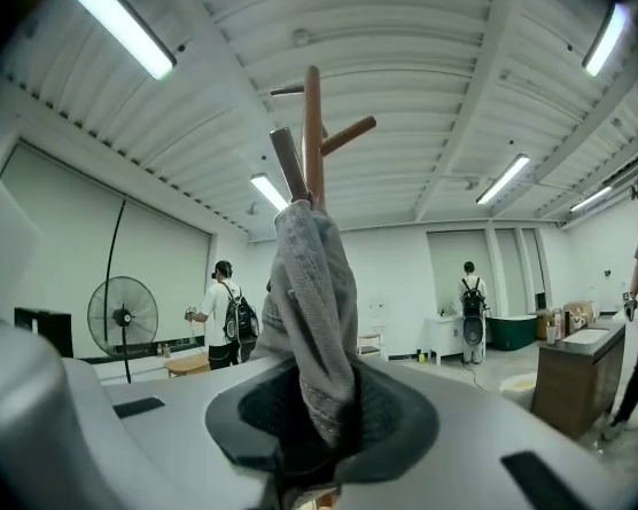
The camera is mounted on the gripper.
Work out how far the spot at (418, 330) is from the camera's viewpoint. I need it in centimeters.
The spot at (418, 330) is at a depth of 391 centimeters.
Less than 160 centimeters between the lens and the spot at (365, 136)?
no
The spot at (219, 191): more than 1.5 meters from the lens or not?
yes
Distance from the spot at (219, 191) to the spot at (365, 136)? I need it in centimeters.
Going straight from the spot at (365, 136) to the spot at (219, 191) covers 291 centimeters.
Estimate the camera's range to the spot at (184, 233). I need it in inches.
The spot at (184, 233) appears at a camera distance of 135 inches.
